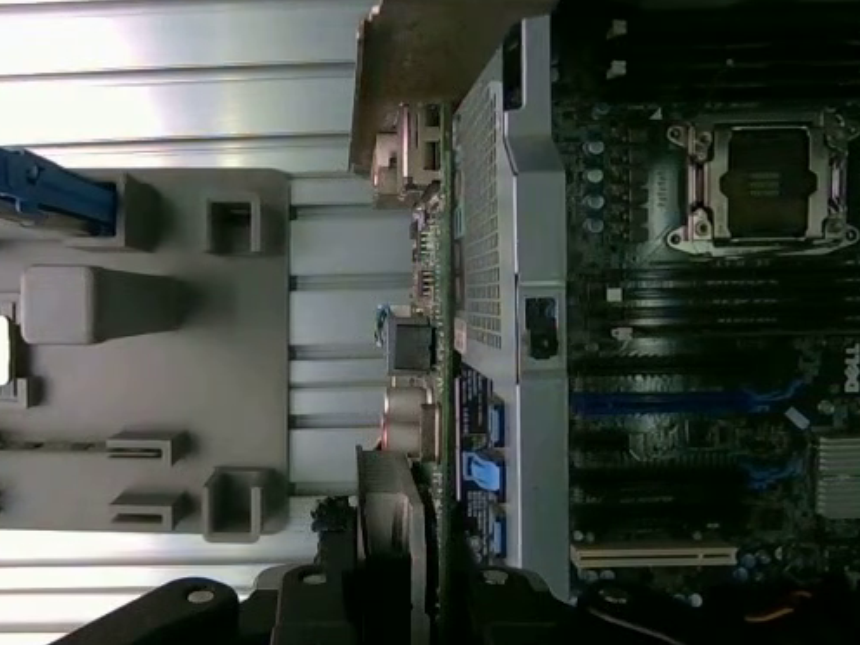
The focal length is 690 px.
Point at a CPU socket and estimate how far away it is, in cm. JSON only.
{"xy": [765, 174], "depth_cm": 35.9}
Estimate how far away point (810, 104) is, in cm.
35.7
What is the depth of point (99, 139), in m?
0.389
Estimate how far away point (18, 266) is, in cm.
38.6
